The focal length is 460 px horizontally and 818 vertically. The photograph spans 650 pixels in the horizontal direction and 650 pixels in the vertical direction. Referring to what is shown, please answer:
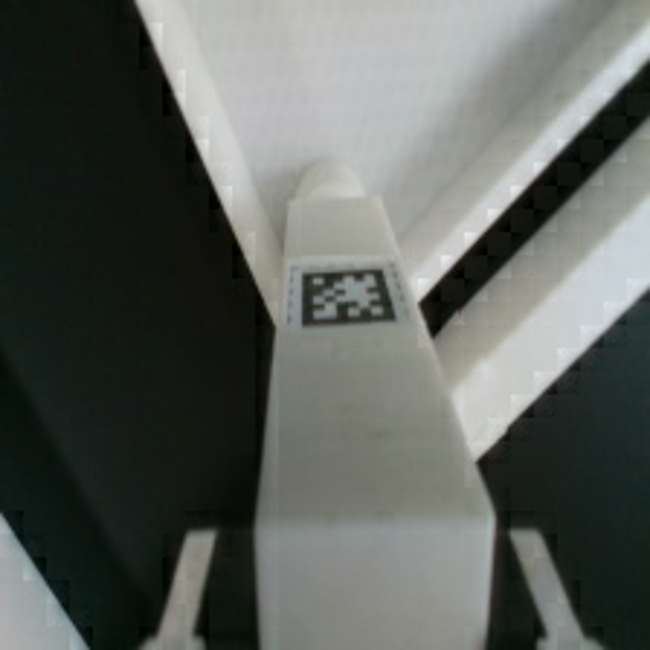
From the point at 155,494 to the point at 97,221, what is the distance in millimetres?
74

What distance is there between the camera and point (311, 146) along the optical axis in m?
0.183

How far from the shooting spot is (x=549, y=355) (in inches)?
6.90

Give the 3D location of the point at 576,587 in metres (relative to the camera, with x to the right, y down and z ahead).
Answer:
(0.127, 0.077, 0.236)

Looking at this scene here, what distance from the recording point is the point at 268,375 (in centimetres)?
20.3

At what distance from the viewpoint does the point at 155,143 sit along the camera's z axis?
0.180 meters

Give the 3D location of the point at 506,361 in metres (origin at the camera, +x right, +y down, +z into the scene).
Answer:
(0.068, 0.009, 0.176)

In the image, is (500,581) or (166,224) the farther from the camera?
(166,224)

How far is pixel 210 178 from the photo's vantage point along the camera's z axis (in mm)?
183

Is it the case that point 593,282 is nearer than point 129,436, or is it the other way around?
point 593,282

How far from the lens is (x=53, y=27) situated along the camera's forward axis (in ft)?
0.558

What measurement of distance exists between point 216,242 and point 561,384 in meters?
0.159

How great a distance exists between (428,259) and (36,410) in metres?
0.172

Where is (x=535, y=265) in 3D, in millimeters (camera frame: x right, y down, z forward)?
(81, -12, 181)

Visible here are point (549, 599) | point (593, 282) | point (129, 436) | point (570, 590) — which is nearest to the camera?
point (549, 599)

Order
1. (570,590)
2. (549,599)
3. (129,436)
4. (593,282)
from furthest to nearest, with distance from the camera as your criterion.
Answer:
(570,590), (129,436), (593,282), (549,599)

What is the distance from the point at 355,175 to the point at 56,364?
135 millimetres

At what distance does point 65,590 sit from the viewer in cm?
22.0

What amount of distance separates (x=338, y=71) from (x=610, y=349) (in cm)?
14.4

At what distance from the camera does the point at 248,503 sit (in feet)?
0.710

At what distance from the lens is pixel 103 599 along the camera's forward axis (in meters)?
0.222

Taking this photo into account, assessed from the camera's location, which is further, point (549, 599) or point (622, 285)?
point (622, 285)

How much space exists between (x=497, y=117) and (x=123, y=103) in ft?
0.482
